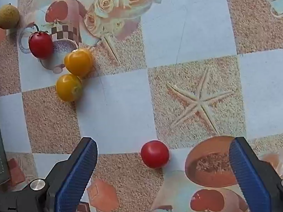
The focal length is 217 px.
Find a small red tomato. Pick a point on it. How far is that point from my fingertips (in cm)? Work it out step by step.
Where the fingertips would meet: at (164, 144), depth ~ 12.9 cm
Small red tomato: at (155, 153), depth ~ 14.4 cm
Forward = object depth - fingertip depth = 14.4 - 12.9 = 1.5 cm
Right of the fingertips ~ -0.6 cm
Down from the fingertips ~ 1.1 cm
Distance = sqrt(forward**2 + right**2 + down**2) = sqrt(1.5**2 + (-0.6)**2 + 1.1**2) = 2.0 cm
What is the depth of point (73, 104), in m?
0.169
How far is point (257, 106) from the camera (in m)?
0.144
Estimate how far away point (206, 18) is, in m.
0.148
